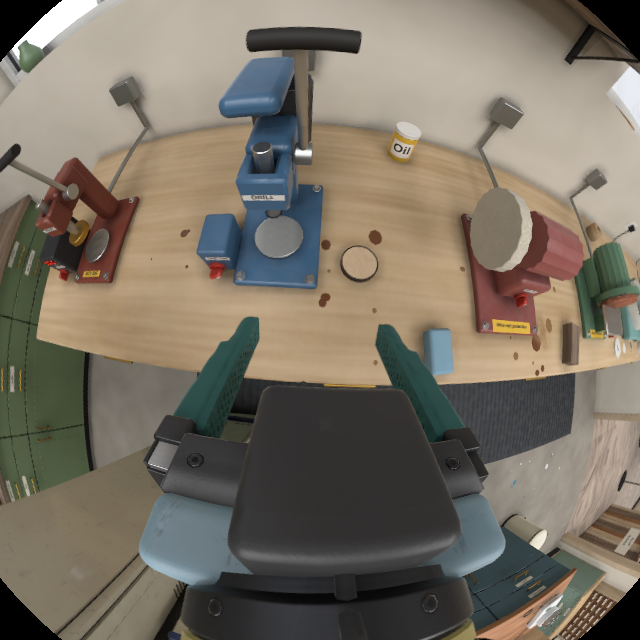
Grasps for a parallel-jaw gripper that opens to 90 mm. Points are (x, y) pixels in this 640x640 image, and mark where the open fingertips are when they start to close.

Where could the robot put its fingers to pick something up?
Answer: [[336, 253], [380, 275]]

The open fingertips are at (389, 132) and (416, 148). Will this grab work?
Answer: Yes

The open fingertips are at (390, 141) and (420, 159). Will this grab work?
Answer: No

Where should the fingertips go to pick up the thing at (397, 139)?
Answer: [[389, 131], [420, 145]]

